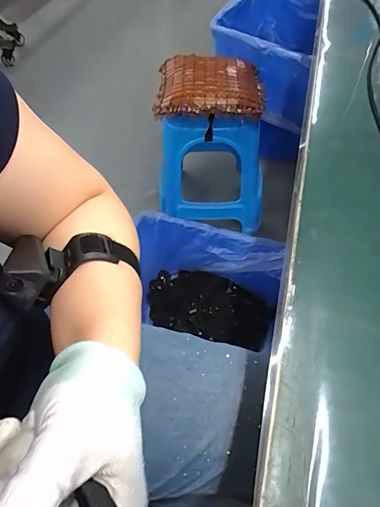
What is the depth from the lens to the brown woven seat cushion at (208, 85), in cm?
104.1
